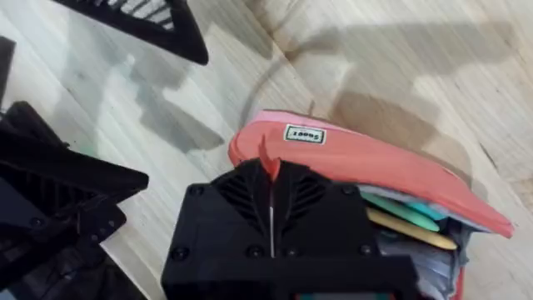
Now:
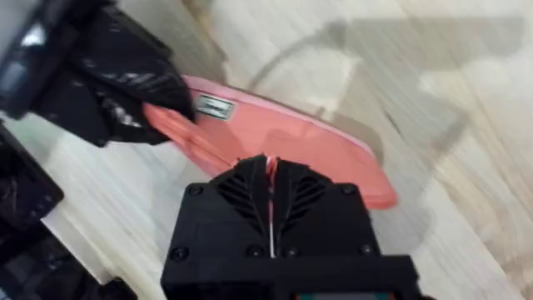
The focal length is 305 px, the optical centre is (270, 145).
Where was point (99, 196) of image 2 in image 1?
[164, 222]
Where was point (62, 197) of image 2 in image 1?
[124, 221]
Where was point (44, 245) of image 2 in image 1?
[61, 255]
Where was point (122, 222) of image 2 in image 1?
hidden
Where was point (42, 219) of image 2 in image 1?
[101, 244]
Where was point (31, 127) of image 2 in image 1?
[98, 151]
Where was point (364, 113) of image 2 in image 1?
[459, 148]
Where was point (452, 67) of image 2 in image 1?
out of view
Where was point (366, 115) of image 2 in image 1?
[461, 149]
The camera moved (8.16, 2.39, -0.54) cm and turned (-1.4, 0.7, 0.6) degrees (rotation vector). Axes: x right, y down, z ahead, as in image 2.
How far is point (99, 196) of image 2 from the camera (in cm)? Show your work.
Same point in image 1: (164, 222)
Lens distortion: small
Without the rotation = (164, 222) rotated by (1.4, -0.7, -0.6) degrees = (161, 216)
Shift in x = 161 - 99 = 62 px
Pixels from centre = 161 - 270 = -109 px
Depth = (focal length * move right - pixels from centre * move ahead) / shift = (305 * 8.16 - (-109) * (-0.54)) / 62 = (2488.8 - 58.86) / 62 = 2429.94 / 62 = 39.2 cm
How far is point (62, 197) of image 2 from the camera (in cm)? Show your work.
Same point in image 1: (124, 221)
Lens distortion: small
Without the rotation = (124, 221) rotated by (1.4, -0.7, -0.6) degrees = (121, 215)
Shift in x = 121 - 62 = 59 px
Pixels from centre = 121 - 270 = -149 px
Depth = (focal length * move right - pixels from centre * move ahead) / shift = (305 * 8.16 - (-149) * (-0.54)) / 59 = (2488.8 - 80.46) / 59 = 2408.34 / 59 = 40.8 cm
